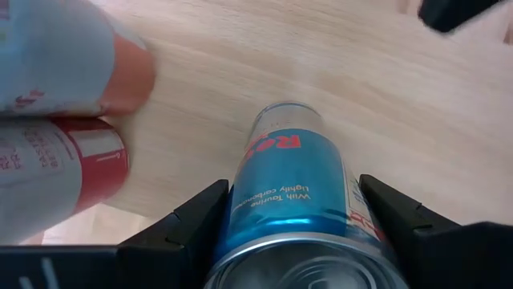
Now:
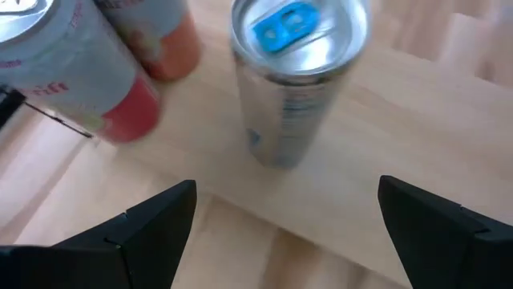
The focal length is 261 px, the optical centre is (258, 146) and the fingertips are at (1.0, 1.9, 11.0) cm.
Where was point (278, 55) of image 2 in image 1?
out of view
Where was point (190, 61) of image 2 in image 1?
[146, 85]
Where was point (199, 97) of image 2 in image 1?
[171, 126]
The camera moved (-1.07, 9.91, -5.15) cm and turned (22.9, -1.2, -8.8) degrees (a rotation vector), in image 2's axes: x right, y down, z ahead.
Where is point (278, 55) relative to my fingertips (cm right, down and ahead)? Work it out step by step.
Match in image 1: out of view, so can't triangulate
Depth by eye ≈ 9.9 cm
Right of the camera = (x − centre x) × depth ÷ focal length = (278 − 258) × 9.9 ÷ 261 = 0.8 cm
Down from the camera = (y − centre y) × depth ÷ focal length = (55 − 146) × 9.9 ÷ 261 = -3.5 cm
Offset = (right, down, depth) − fingertips = (0.8, -3.5, 9.9) − (1.0, 1.9, 11.0) = (-0.2, -5.4, -1.1) cm
If I closed now, would that point be between the fingertips? no
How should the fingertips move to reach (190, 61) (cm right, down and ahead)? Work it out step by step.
Match in image 1: (146, 85)
Lens distortion: small
Corrected for the turn = (146, 85) rotated by (-22.9, 1.2, 8.8) degrees = (157, 175)
Disparity in y = 175 − 61 = 114 px
Pixels from centre = 175 − 146 = 29 px
Depth = (focal length × move down − pixels from centre × move ahead) ÷ disparity = (261 × 9.91 − 29 × (-5.15)) ÷ 114 = (2586.51 − (-149.35)) ÷ 114 = 2735.86 ÷ 114 = 24.0 cm
Right of the camera = (x − centre x) × depth ÷ focal length = (190 − 258) × 24.0 ÷ 261 = -6.3 cm
Down from the camera = (y − centre y) × depth ÷ focal length = (61 − 146) × 24.0 ÷ 261 = -7.8 cm
Offset = (right, down, depth) − fingertips = (-6.3, -7.8, 24.0) − (1.0, 1.9, 11.0) = (-7.3, -9.7, 13.0) cm
If I closed now, would that point be between the fingertips? no
